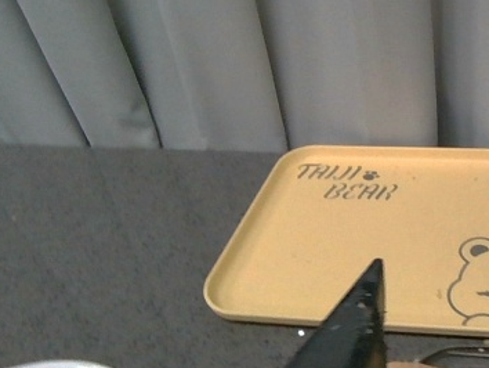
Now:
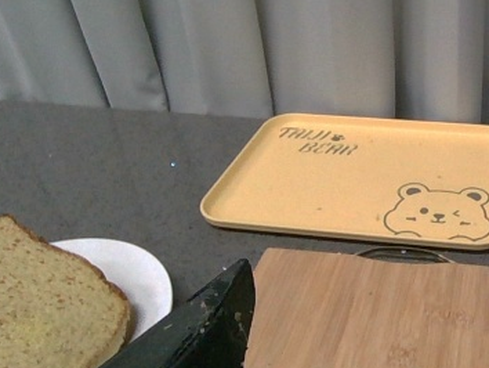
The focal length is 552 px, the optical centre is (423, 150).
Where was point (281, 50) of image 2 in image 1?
[293, 69]
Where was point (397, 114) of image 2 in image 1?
[440, 139]
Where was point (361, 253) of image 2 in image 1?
[426, 359]
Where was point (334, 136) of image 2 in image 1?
[367, 173]
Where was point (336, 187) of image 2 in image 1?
[378, 249]
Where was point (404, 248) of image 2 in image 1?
[482, 344]
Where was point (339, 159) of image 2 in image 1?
[376, 207]
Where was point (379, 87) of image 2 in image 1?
[418, 108]
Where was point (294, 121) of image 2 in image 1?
[315, 155]
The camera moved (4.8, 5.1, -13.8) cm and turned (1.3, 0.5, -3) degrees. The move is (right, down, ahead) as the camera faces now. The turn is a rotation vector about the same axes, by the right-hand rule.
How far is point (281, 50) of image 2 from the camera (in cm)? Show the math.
Same point in image 1: (293, 69)
Lens distortion: small
Without the rotation = (293, 69) rotated by (-1.3, -0.5, 3) degrees = (292, 75)
Parallax in y = 75 - 50 = 25 px
Pixels from centre = 75 - 150 = -75 px
Depth = (focal length × move down - pixels from centre × move ahead) / parallax = (552 × 5.1 - (-75) × (-13.8)) / 25 = (2815.2 - 1035) / 25 = 1780.2 / 25 = 71.2 cm
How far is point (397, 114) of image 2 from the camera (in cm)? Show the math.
Same point in image 1: (440, 139)
Lens distortion: small
Without the rotation = (440, 139) rotated by (-1.3, -0.5, 3) degrees = (435, 152)
Parallax in x = 435 - 397 = 38 px
Pixels from centre = 435 - 423 = 12 px
Depth = (focal length × move right - pixels from centre × move ahead) / parallax = (552 × 4.8 - 12 × (-13.8)) / 38 = (2649.6 - (-165.6)) / 38 = 2815.2 / 38 = 74.1 cm
